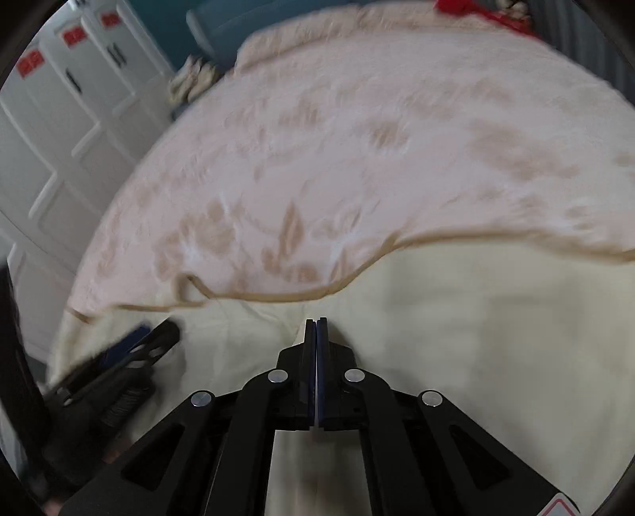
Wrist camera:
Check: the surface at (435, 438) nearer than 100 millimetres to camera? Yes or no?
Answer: yes
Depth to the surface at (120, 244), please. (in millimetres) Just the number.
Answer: 321
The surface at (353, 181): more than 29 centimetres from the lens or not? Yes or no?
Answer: no
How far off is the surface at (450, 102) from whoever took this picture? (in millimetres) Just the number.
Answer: 217
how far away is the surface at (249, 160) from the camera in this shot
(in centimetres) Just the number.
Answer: 28.0
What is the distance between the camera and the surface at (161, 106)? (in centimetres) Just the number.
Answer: 119.6
